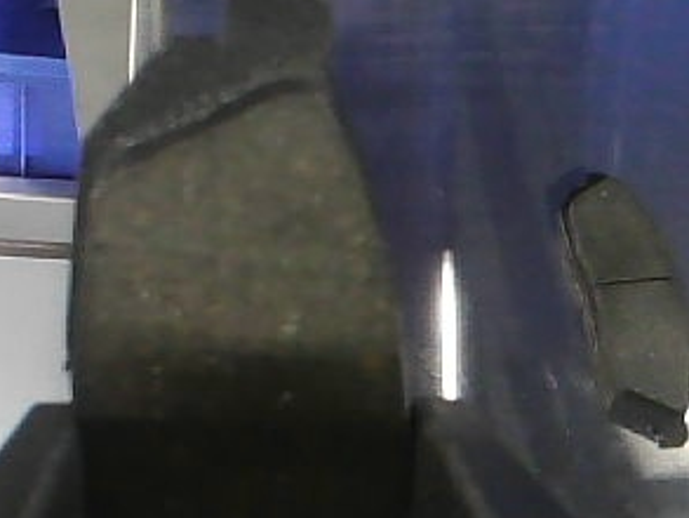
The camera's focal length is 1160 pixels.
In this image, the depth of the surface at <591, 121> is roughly 51 centimeters.
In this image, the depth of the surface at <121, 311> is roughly 11 centimeters.
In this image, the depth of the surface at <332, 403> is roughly 11 centimeters.
